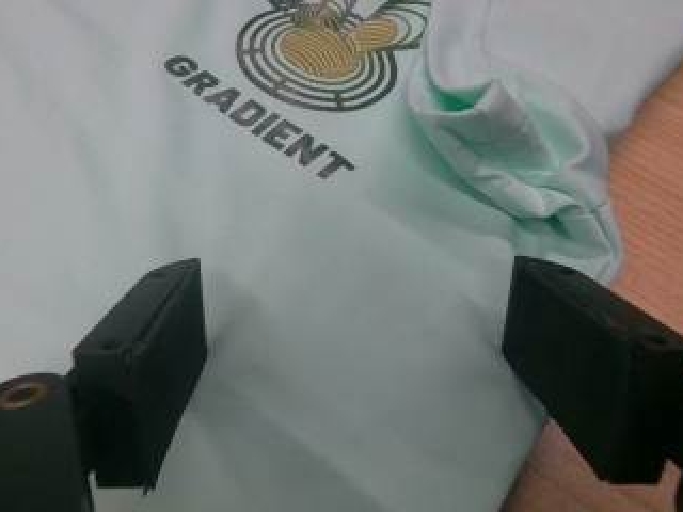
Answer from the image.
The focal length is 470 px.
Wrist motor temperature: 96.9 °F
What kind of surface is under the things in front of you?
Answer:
They are on a light brown surface with a wood grain look.
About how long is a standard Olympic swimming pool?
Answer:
A standard Olympic swimming pool is 50 metres long.
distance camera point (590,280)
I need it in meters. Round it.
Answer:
0.08 metres
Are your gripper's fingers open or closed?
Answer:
Open
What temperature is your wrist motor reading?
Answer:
96.9 °F
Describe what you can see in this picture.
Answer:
A pale mint green garment with a dark and gold graphic and the word "GRADIENT" lies on a wood-look surface, with two black gripper fingers in the foreground.
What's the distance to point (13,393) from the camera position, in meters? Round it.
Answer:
0.06 metres
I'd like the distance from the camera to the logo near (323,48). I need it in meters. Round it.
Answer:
0.14 metres
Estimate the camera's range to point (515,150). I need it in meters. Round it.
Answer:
0.10 metres
